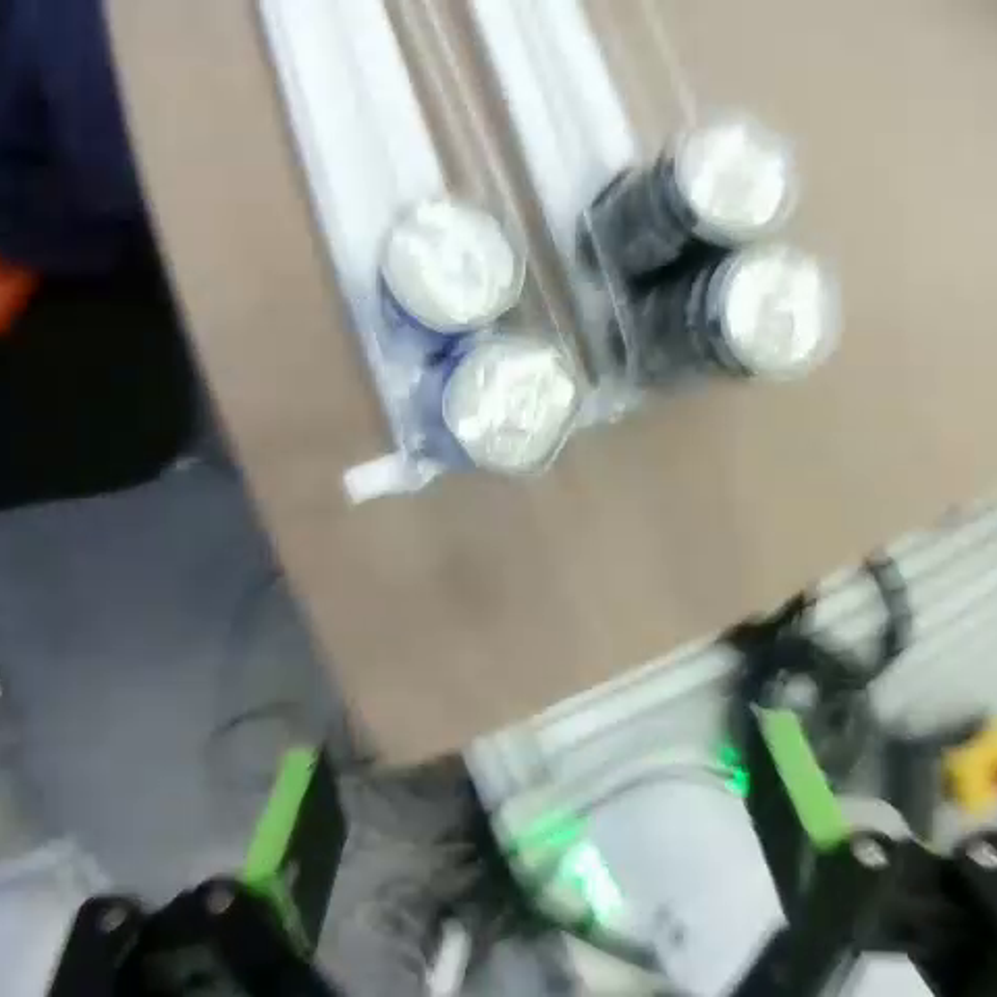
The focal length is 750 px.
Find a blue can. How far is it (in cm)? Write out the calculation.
Position in the image: (501, 395)
Edge pixels: (490, 470), (507, 336)
Size in pixels = √((507 - 490)² + (470 - 336)²) = 135 px
Actual size ≈ 4.7 cm
Depth = focal length × actual size / size in pixels = 750 × 4.7 / 135 = 26.1 cm
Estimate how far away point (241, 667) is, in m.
1.29
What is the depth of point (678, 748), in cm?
59.1
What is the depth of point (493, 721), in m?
0.43
